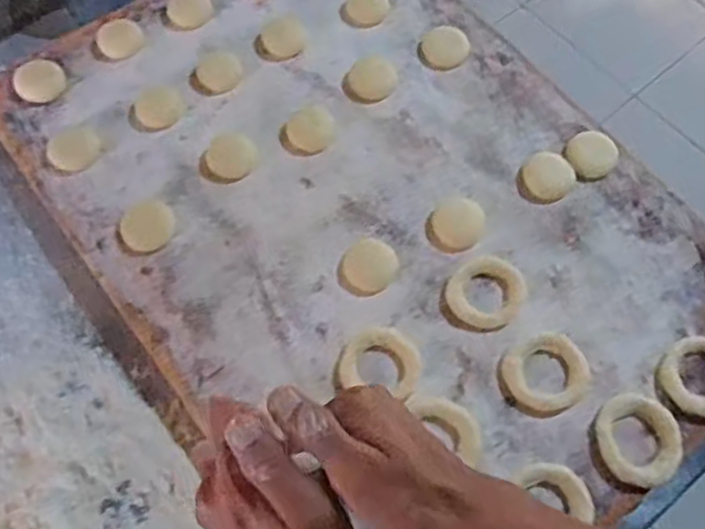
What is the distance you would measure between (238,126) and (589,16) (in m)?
1.574

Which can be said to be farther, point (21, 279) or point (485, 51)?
point (485, 51)

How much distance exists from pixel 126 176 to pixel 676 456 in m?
0.478

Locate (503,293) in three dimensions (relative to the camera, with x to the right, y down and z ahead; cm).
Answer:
(11.8, 2.3, 55.0)

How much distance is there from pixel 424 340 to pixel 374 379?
50 mm

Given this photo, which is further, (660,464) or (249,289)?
(249,289)

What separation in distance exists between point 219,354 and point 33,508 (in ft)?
0.541

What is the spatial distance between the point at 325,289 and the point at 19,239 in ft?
0.880

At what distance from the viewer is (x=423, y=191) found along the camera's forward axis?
589 millimetres

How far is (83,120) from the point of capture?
61.9 centimetres

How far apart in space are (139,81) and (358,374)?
337 mm

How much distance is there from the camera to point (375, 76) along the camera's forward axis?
639mm

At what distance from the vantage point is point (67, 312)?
56.9 centimetres

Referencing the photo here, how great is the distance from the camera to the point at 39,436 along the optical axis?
0.519 meters

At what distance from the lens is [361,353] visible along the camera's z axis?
530mm

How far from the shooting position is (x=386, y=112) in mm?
624

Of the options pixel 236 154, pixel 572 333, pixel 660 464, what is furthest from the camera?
pixel 236 154

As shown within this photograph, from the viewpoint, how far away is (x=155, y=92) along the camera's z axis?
24.69 inches

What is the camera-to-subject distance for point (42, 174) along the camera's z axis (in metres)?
0.592

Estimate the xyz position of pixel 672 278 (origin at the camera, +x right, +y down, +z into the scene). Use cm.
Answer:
(25.5, 1.1, 56.1)

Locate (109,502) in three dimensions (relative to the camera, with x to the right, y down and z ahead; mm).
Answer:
(-174, 171, 504)

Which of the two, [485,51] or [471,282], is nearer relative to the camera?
[471,282]

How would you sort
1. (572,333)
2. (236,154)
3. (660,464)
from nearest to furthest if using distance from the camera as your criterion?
(660,464)
(572,333)
(236,154)
